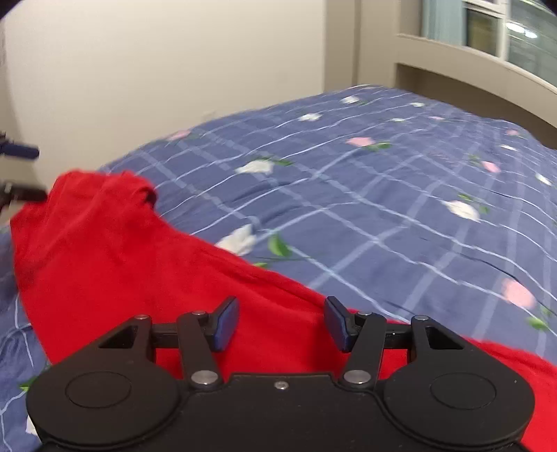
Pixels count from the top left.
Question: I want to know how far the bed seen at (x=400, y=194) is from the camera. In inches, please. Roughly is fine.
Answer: 12 in

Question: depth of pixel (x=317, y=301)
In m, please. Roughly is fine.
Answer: 0.17 m

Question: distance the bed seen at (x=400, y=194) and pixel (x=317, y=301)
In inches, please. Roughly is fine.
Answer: 8 in

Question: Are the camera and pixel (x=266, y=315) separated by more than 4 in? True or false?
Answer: True

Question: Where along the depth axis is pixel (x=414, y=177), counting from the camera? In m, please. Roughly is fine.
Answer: 0.34 m

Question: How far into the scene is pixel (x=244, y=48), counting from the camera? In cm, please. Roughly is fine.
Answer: 111 cm

